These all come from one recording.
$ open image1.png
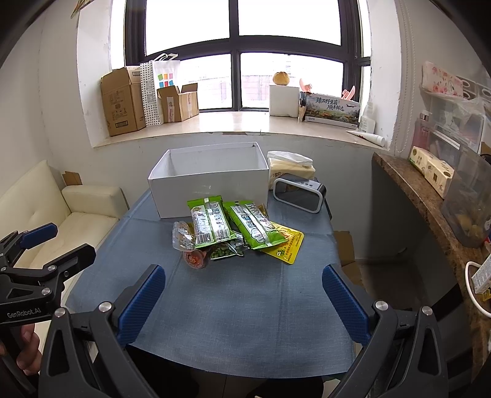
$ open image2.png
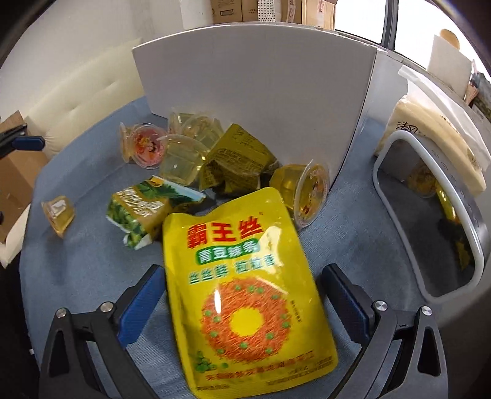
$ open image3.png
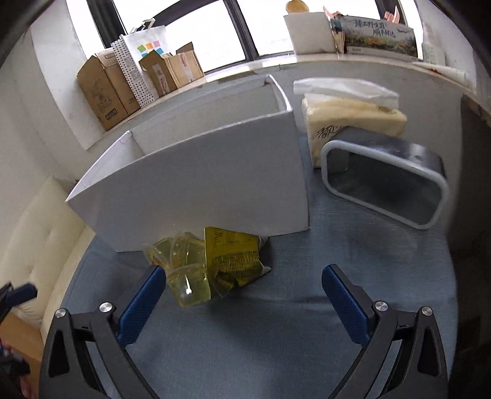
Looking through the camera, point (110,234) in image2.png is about 5.3 inches away.
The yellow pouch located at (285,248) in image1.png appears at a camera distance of 14.8 inches.
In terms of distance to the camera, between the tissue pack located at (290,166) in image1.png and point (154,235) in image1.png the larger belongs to the tissue pack located at (290,166) in image1.png.
